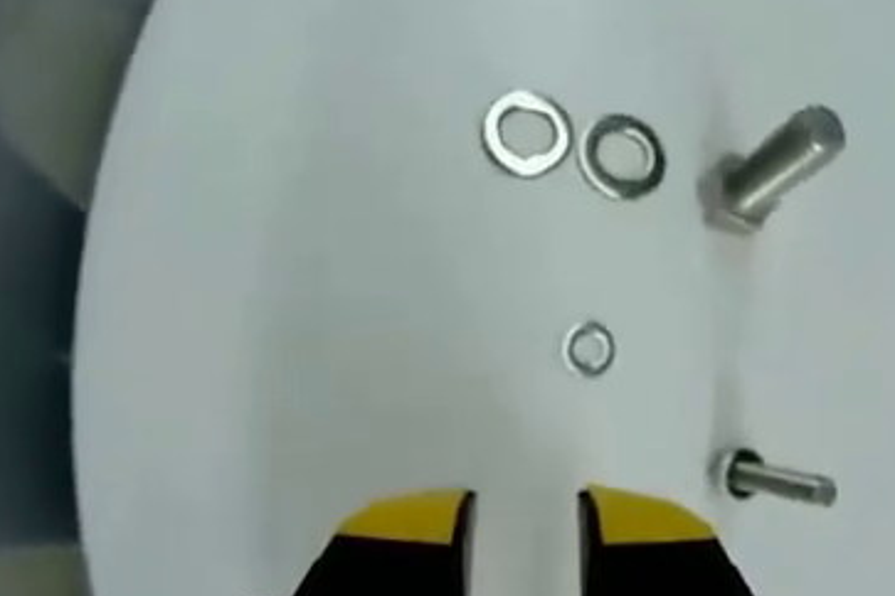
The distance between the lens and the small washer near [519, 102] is 7.9 inches.
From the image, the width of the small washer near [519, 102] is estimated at 1.4 inches.
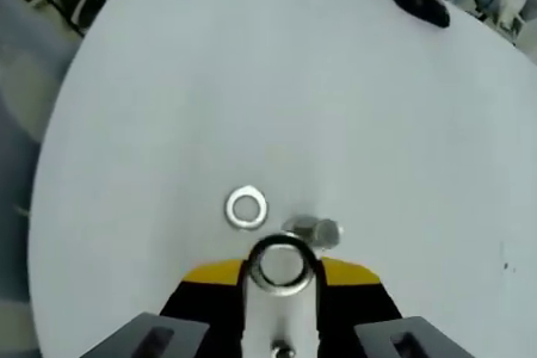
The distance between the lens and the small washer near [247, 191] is 8.0 inches.
